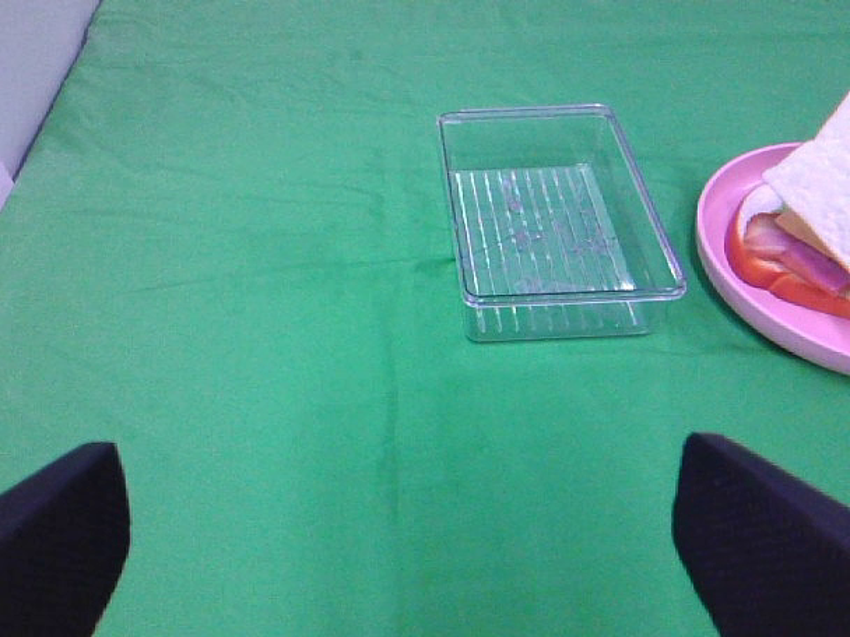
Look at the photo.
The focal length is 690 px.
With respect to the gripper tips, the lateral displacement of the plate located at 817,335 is 11 inches to the right.
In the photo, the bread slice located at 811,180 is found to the right of the gripper.
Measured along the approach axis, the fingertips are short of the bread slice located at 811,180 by 13 inches.
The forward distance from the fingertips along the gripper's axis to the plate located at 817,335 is 12 inches.
